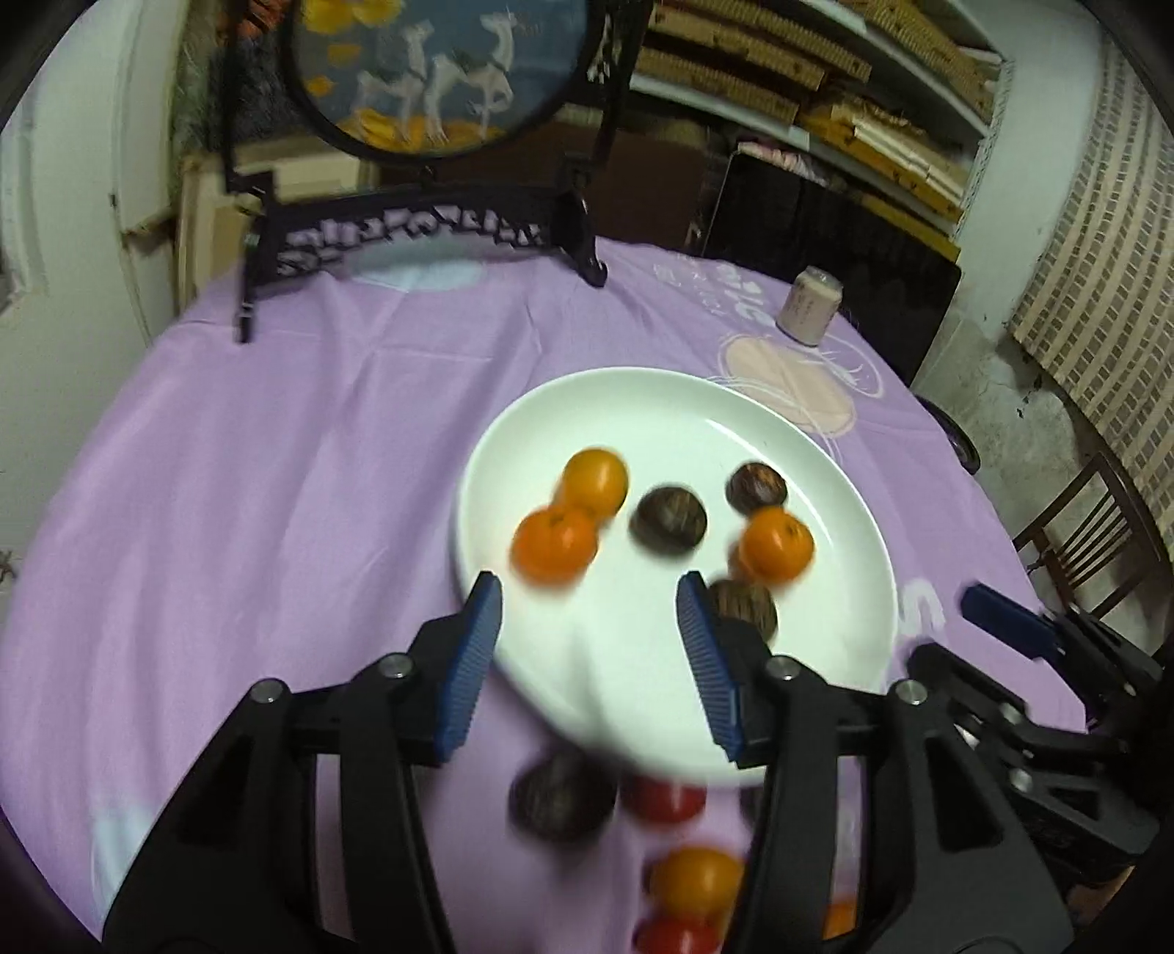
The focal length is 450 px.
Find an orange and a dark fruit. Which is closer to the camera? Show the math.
Orange: pixel (556, 541), depth ≈ 19.5 cm
Dark fruit: pixel (670, 521), depth ≈ 22.8 cm
Compare the depths: 19.5 < 22.8
Closer to the camera: orange
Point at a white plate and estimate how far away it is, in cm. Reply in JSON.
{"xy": [596, 654], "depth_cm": 19.1}
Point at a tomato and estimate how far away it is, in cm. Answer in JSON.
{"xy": [658, 803], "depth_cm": 13.3}
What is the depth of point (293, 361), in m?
0.288
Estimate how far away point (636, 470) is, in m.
0.276
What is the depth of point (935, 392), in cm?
130.5
